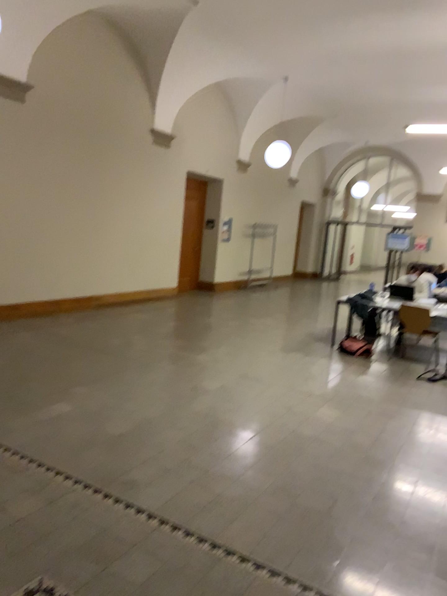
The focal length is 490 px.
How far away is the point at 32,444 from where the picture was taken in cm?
329

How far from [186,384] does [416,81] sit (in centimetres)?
323

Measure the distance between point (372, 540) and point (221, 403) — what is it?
1912 mm

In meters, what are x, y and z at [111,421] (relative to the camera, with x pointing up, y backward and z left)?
(-0.98, -3.74, 0.84)

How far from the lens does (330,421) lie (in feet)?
13.7

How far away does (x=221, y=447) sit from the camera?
11.5 ft

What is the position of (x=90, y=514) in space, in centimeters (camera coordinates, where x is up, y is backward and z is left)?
(-117, -260, 69)

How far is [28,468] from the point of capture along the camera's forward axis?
3.00 m

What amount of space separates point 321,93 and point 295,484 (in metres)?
3.71

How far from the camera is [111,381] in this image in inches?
179

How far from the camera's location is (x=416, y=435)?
406cm

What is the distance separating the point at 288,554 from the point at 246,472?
780 mm

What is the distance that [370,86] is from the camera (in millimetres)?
4305

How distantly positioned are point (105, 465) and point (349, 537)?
150 centimetres

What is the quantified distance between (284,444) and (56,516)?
5.64ft

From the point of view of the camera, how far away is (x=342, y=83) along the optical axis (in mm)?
4445

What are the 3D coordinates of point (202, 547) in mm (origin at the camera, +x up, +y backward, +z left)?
(-1265, -2447, 99)

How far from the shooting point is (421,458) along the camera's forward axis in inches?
144
